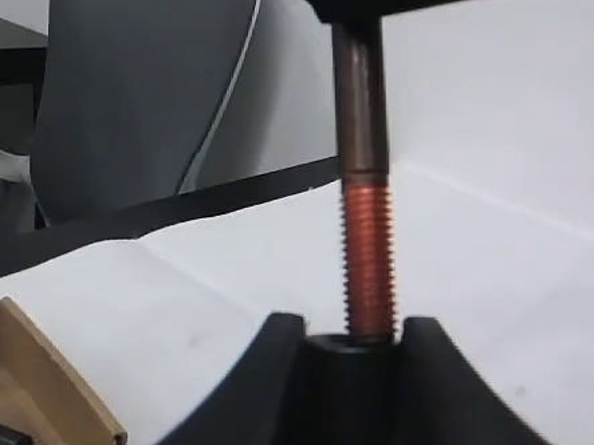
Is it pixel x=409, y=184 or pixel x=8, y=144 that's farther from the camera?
Pixel x=8, y=144.
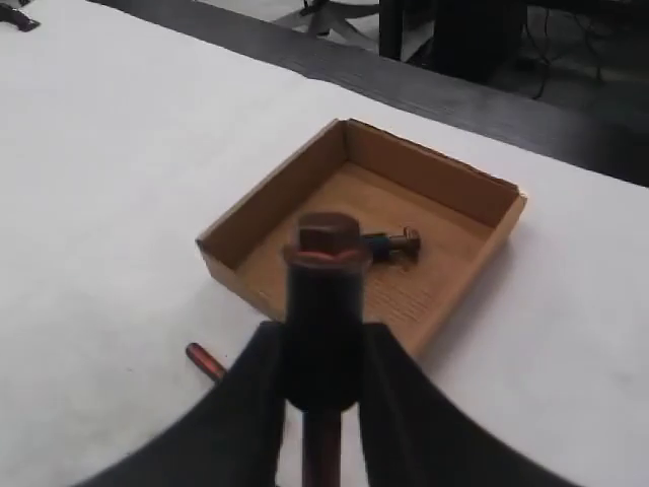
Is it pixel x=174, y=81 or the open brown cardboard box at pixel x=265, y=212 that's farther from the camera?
Pixel x=174, y=81.
